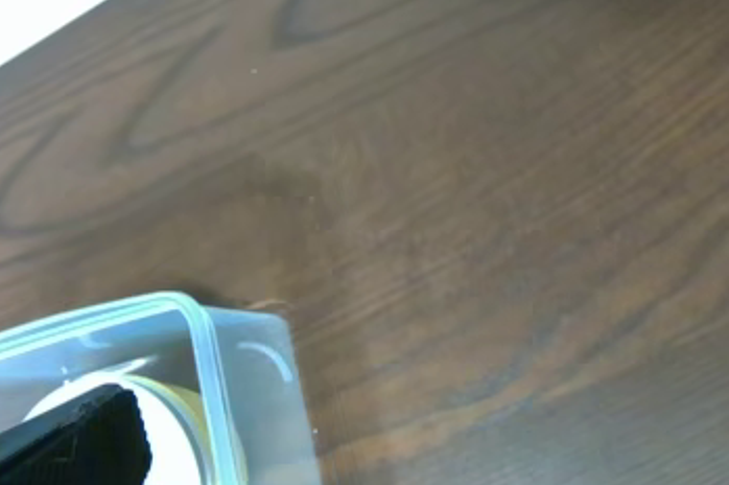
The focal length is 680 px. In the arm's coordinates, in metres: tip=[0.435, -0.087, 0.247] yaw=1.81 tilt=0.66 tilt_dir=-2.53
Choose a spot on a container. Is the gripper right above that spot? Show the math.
Container: pixel (199, 358)
Spot straight below the gripper: (602, 363)
Error right in the picture: about -0.160 m
Error up in the picture: about 0.002 m
Picture right, in the arm's axes = (cos(yaw), sin(yaw)) = (cos(1.81), sin(1.81)) = (-0.237, 0.972)
Picture up, in the arm's axes = (-sin(yaw), cos(yaw)) = (-0.972, -0.237)
Move = error right * picture right + error up * picture up = -0.160 * (-0.237, 0.972) + 0.002 * (-0.972, -0.237) = (0.036, -0.156) m
Goal = tip + move = (0.435, -0.087) + (0.036, -0.156) = (0.471, -0.243) m
Length of the move = sqrt(0.036^2 + (-0.156)^2) = 0.160 m
Lined up (within 0.02 m)? 0.160 >= 0.02, so no
